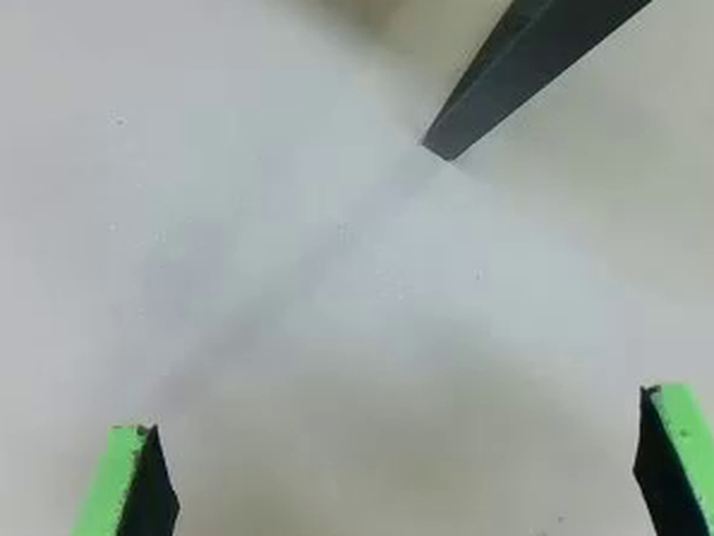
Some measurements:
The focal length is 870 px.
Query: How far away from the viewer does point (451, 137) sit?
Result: 0.243 metres
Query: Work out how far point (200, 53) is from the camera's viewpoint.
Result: 0.251 metres
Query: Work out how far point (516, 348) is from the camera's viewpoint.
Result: 0.258 metres
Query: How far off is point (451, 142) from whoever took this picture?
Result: 0.246 metres
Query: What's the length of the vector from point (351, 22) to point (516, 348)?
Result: 0.111 metres
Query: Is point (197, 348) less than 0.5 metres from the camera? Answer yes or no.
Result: Yes
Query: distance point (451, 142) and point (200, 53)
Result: 0.080 metres
